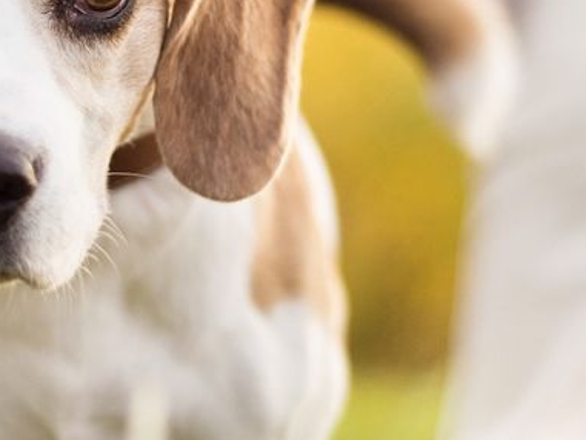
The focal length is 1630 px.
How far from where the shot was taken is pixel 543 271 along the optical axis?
3.51 m

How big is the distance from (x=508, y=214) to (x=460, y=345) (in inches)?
17.9

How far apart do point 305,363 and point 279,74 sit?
15.4 inches

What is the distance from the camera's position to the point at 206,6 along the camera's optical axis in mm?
2009

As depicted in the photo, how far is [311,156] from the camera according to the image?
103 inches

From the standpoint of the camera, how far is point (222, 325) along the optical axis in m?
2.11

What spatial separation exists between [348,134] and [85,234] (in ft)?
37.8

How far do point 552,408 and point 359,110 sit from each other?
9811mm

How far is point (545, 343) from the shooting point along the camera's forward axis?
3.50 m

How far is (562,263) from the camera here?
11.4 ft

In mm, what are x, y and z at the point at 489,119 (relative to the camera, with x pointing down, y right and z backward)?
(-174, 339, -2812)

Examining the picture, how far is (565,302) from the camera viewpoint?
3488 mm

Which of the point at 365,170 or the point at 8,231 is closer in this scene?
the point at 8,231

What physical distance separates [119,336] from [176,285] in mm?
97

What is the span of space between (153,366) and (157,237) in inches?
6.5

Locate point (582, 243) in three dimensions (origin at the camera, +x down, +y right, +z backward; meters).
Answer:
(0.05, 0.61, -3.48)

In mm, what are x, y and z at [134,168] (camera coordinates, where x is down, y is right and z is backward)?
(-67, -206, -2122)

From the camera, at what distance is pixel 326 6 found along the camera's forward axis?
2.90 metres

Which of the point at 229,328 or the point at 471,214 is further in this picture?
the point at 471,214

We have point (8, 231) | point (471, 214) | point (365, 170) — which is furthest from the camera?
point (365, 170)

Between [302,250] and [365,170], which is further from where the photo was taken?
[365,170]

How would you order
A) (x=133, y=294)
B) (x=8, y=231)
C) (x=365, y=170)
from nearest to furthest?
1. (x=8, y=231)
2. (x=133, y=294)
3. (x=365, y=170)

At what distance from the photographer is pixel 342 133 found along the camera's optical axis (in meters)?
13.3
